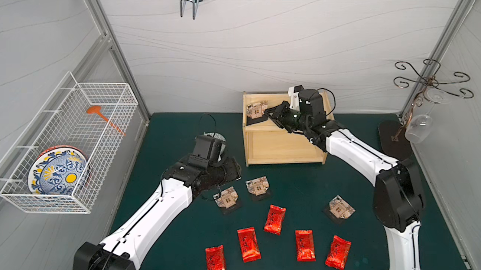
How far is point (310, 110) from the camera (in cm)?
72.9
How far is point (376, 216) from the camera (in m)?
0.596
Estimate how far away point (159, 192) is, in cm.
52.8
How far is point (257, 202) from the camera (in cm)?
96.9
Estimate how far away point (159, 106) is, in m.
1.233
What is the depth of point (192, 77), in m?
1.107
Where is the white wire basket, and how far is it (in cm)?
(88, 123), 77.4 cm
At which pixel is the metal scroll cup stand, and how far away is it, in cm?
(401, 82), 87.7 cm
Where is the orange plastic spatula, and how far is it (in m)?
(93, 109), 0.799 m
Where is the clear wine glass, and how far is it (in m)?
(418, 122), 0.918 m
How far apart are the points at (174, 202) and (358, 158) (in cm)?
40.5
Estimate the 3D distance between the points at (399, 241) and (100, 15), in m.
1.084
